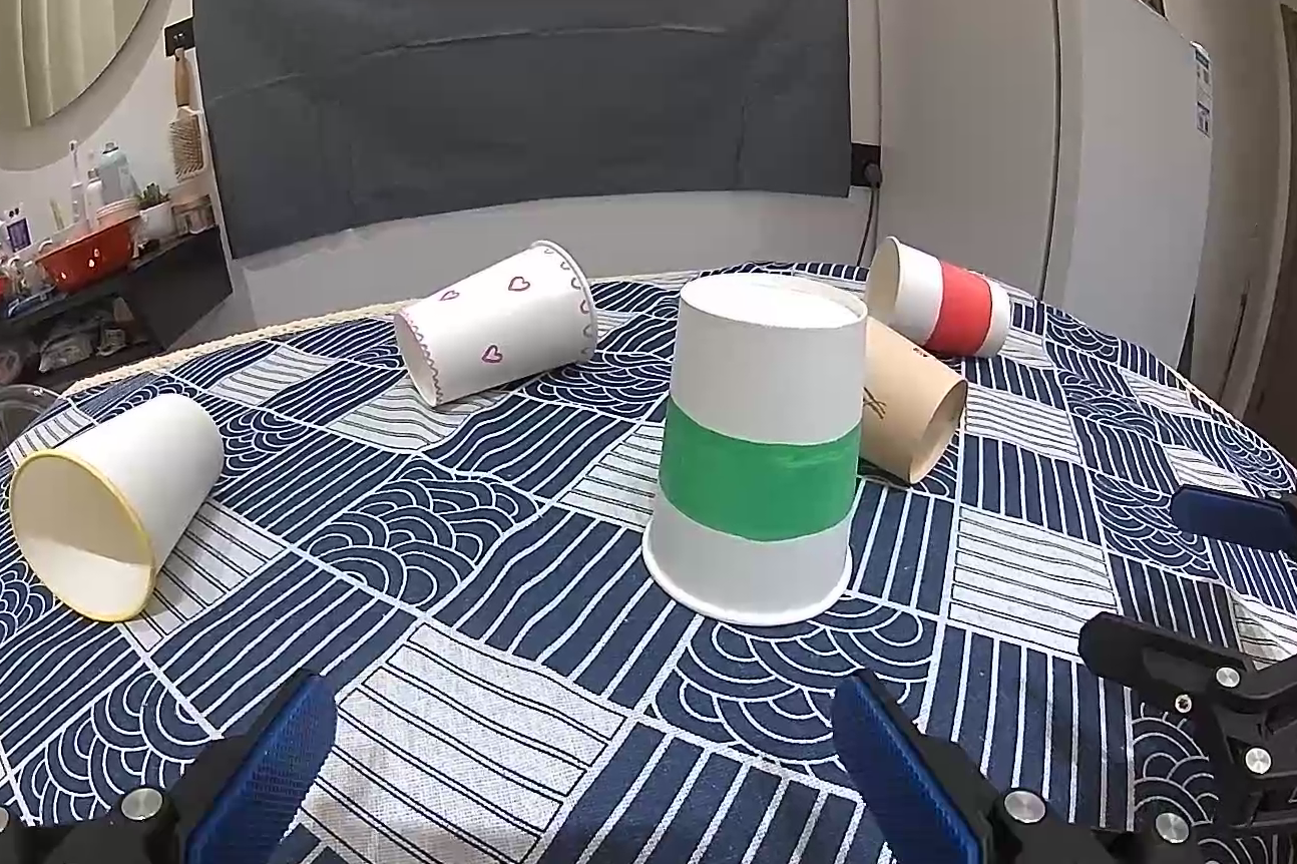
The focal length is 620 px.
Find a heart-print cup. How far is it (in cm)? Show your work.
Position in the image: (498, 321)
Edge pixels: (479, 270), (515, 381)
Span in the image = sqrt((515 - 479)^2 + (381 - 270)^2) = 117 px
Physical span ≈ 6.0 cm
Distance = focal length * physical span / span in the image = 620 * 6.0 / 117 = 31.8 cm
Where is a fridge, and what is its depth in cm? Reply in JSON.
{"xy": [1044, 140], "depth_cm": 56.2}
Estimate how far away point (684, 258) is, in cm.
105.0
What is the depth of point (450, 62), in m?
0.801
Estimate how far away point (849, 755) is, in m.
0.101
